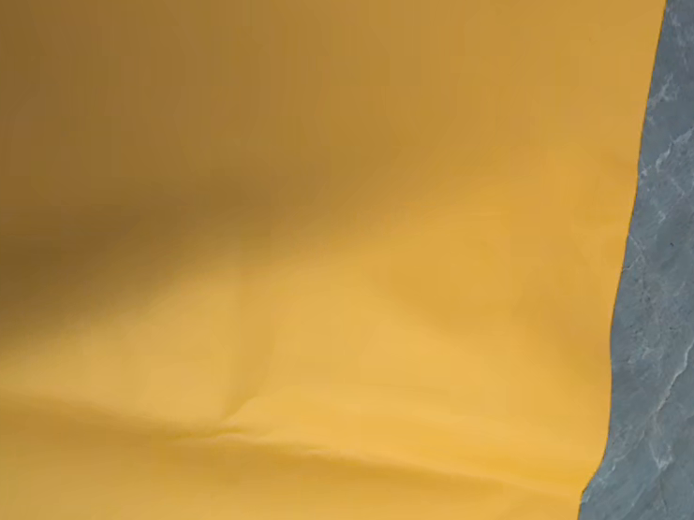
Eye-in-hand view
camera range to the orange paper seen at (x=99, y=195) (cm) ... 19
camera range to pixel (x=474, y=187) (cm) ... 23
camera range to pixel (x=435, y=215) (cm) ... 23
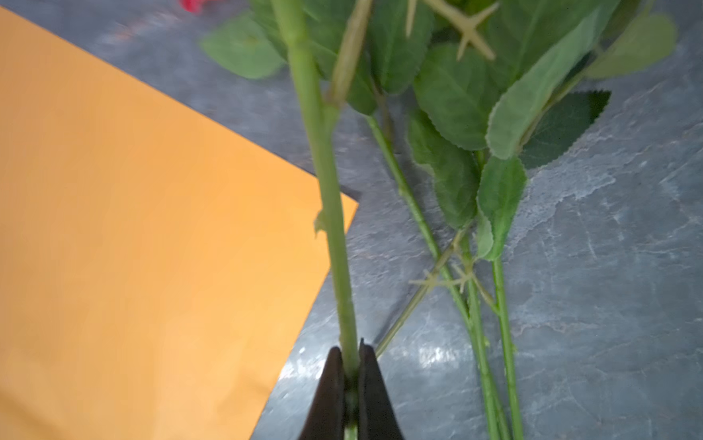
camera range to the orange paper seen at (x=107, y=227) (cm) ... 19
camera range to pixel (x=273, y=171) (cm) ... 16
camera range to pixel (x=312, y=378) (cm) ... 18
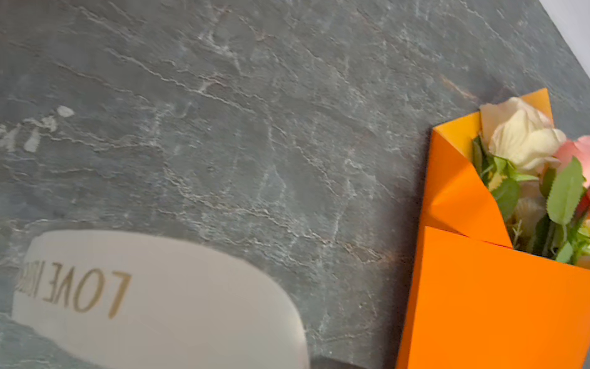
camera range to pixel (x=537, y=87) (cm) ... 49
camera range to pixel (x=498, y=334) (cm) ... 36
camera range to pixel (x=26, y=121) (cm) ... 21
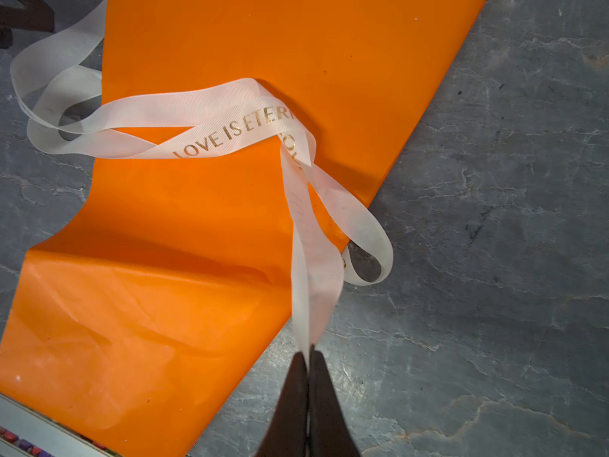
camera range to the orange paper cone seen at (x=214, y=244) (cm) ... 18
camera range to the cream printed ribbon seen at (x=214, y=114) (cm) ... 18
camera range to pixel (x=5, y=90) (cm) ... 24
